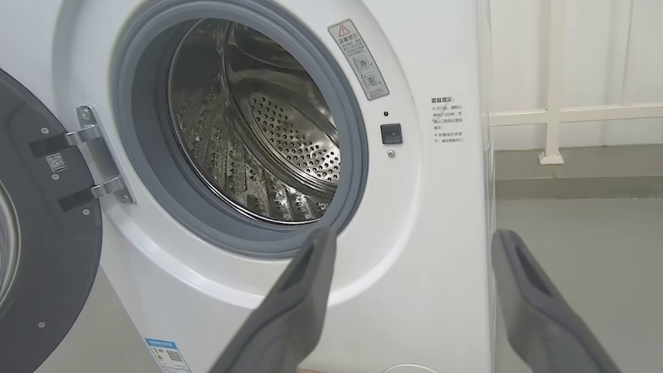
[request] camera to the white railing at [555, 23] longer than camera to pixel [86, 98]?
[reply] Yes
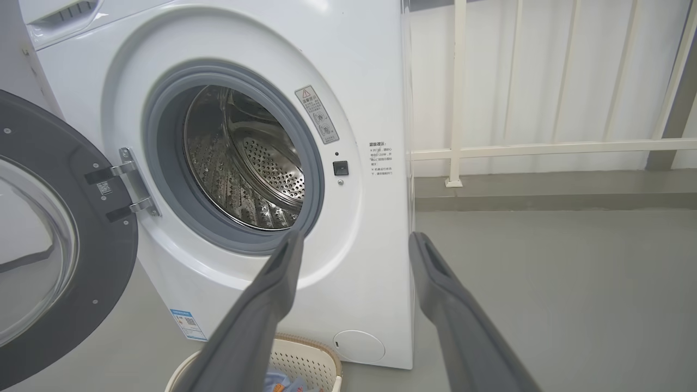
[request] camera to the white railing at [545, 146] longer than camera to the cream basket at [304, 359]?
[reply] Yes
